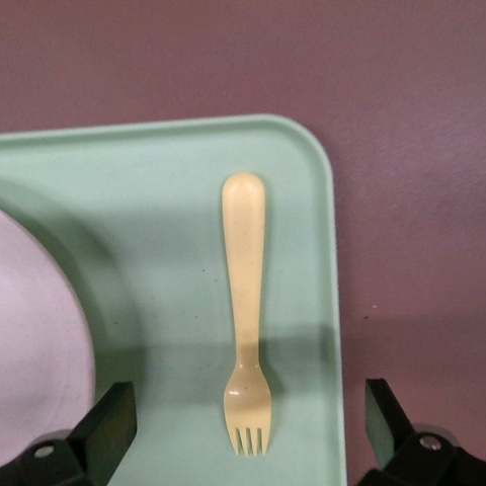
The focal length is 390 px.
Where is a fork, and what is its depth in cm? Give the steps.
Pixel: (244, 315)
Edge pixels: (245, 172), (248, 455)
Size in pixels = sqrt((248 - 245)**2 + (455 - 172)**2) = 283 px
Physical size ~ 15.6 cm
Depth = focal length * physical size / size in pixels = 390 * 15.6 / 283 = 21.5 cm
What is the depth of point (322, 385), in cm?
21.5
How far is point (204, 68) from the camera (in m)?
0.201
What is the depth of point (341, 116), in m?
0.202
